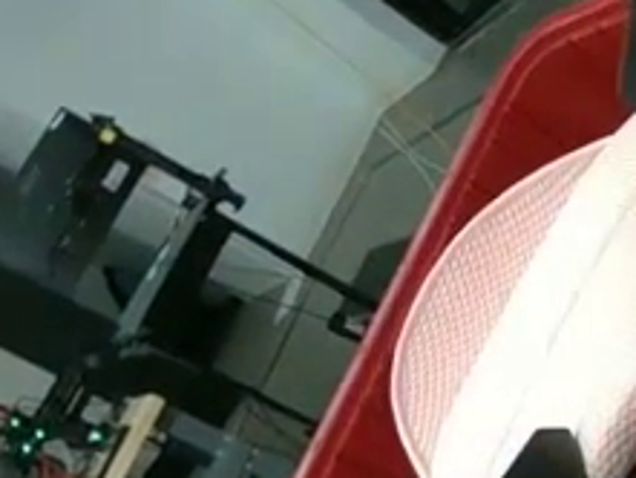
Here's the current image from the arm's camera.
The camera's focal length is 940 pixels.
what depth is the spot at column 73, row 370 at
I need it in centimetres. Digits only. 343
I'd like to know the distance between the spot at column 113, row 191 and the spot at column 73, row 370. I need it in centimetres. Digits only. 64
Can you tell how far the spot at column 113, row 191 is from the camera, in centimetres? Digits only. 333
